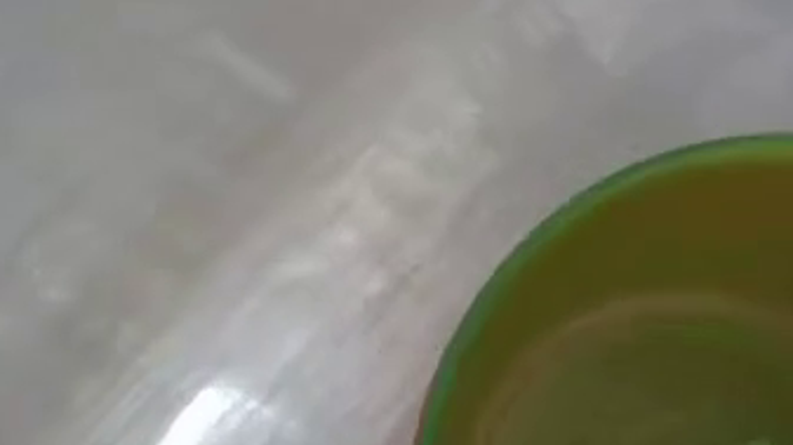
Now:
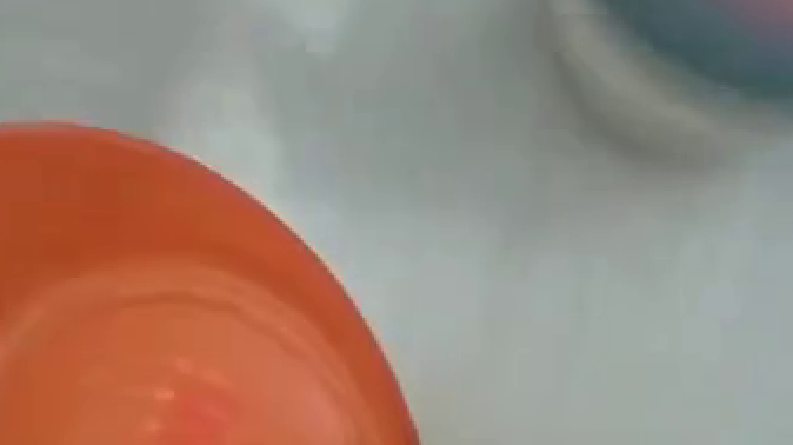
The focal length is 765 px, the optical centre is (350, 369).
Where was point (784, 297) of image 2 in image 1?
out of view
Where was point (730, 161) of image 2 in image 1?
out of view
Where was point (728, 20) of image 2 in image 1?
out of view
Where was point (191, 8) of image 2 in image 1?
out of view
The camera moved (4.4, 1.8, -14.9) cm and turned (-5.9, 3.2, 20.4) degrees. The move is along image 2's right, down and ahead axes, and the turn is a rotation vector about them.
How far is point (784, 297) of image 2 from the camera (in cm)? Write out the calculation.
Same point in image 1: out of view, so can't triangulate
Depth ≈ 32.7 cm
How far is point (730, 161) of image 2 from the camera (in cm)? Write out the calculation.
Same point in image 1: out of view, so can't triangulate
Depth ≈ 33.1 cm
